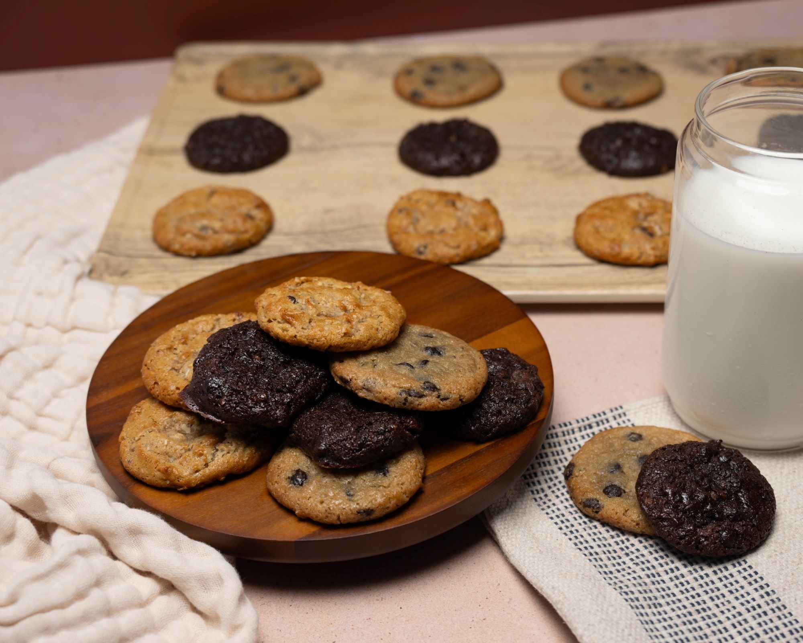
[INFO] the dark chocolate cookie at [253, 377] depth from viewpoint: 61.0 centimetres
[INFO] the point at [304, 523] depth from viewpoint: 60.6 centimetres
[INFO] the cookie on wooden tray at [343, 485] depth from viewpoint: 60.8 centimetres
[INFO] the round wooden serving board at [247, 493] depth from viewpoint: 62.3 centimetres
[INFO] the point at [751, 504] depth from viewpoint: 63.0 centimetres
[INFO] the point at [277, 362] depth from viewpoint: 61.9 centimetres
